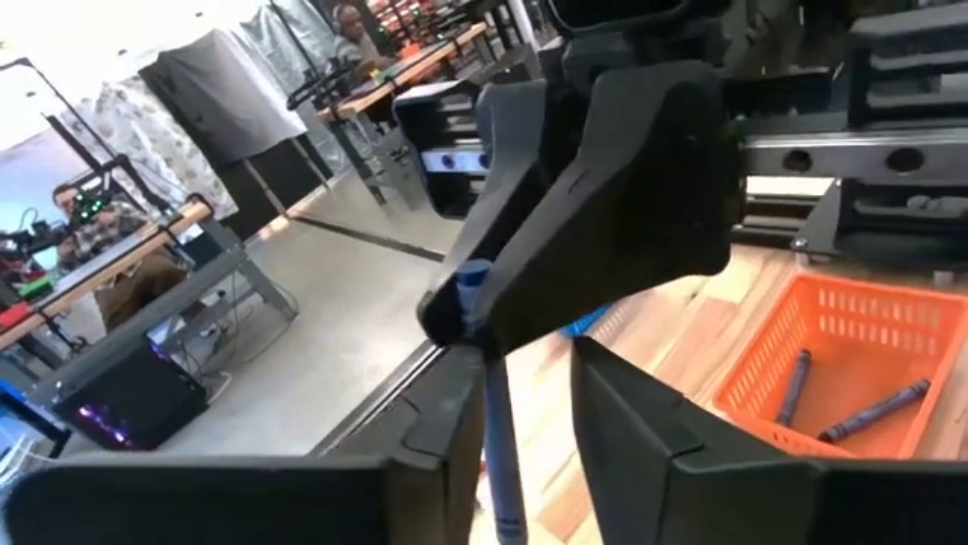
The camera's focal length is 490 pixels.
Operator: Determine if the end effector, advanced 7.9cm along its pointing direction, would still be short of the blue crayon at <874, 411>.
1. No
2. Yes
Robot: 2. Yes
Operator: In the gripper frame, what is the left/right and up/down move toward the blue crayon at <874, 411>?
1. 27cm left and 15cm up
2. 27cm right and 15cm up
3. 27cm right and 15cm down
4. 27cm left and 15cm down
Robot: 3. 27cm right and 15cm down
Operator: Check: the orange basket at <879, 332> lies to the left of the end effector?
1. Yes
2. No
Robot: 2. No
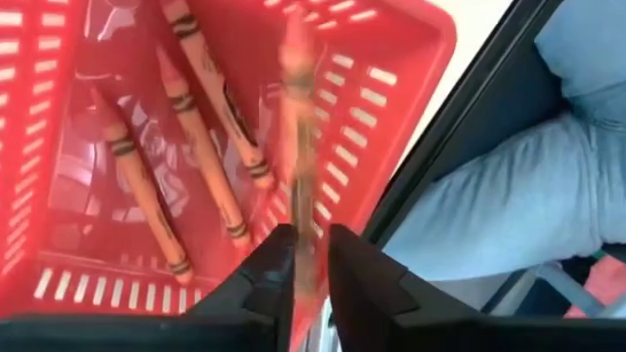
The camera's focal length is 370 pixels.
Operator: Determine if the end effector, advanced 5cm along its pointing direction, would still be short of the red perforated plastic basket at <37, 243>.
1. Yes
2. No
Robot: 2. No
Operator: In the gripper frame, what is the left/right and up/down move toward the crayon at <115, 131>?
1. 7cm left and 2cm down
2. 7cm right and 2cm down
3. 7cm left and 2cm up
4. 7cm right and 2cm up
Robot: 3. 7cm left and 2cm up
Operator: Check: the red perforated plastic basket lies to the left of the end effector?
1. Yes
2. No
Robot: 1. Yes
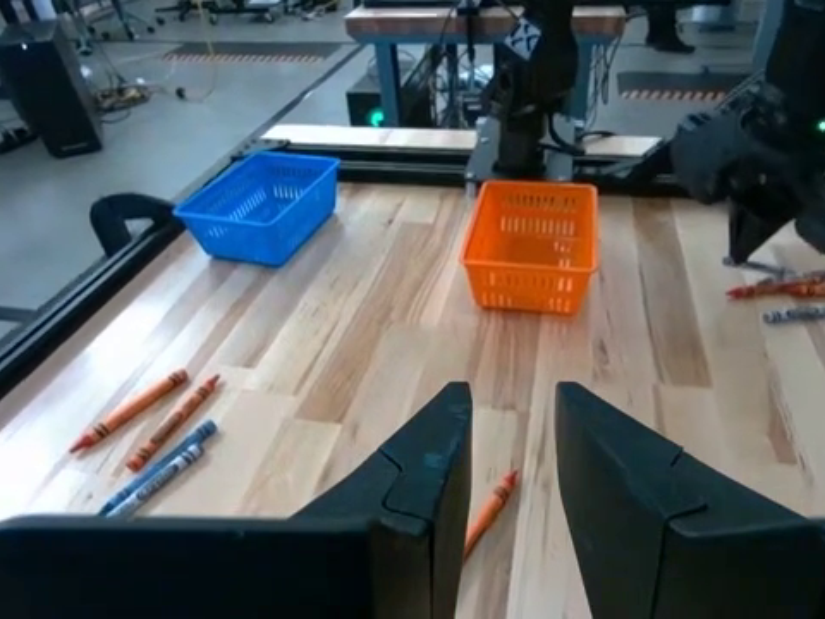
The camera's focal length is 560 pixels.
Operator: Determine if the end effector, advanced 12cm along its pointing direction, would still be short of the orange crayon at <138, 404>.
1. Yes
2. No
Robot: 1. Yes
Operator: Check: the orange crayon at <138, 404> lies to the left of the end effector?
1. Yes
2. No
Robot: 1. Yes
